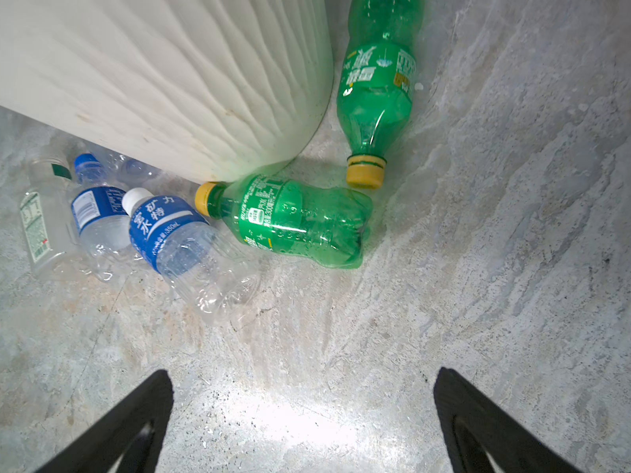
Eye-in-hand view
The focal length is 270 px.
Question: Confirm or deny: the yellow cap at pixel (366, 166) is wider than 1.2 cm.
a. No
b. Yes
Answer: b

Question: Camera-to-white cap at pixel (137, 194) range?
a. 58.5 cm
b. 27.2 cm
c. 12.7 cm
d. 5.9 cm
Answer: b

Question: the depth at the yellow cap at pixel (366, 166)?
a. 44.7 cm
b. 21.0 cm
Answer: b

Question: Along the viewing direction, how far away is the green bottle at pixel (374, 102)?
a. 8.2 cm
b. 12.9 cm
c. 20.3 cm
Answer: c

